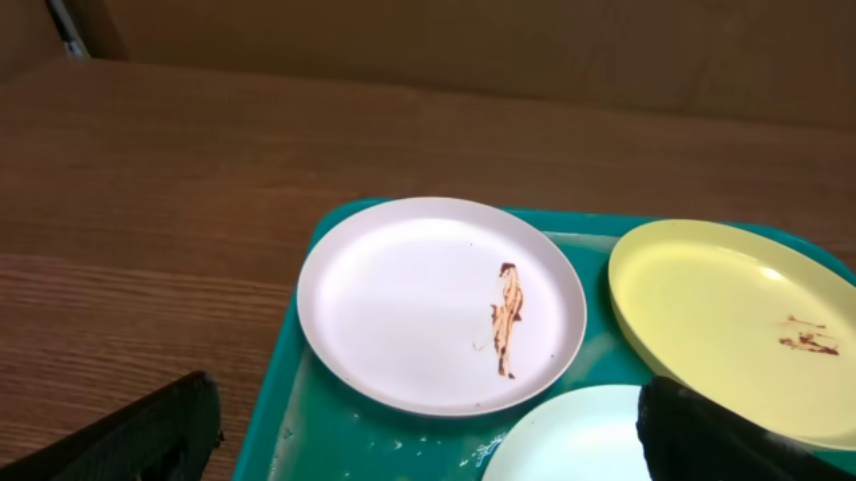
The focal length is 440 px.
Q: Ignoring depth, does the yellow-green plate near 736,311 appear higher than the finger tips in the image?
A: yes
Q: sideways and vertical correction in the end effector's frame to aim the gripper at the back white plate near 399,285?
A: left: 2.1 centimeters and down: 8.9 centimeters
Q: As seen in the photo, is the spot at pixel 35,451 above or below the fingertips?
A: below
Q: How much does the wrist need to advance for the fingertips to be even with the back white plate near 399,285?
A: 18.9 centimeters
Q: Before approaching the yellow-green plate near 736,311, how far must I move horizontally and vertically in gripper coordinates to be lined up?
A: right: 21.9 centimeters and down: 10.8 centimeters
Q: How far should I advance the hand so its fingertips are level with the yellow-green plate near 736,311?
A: 18.4 centimeters
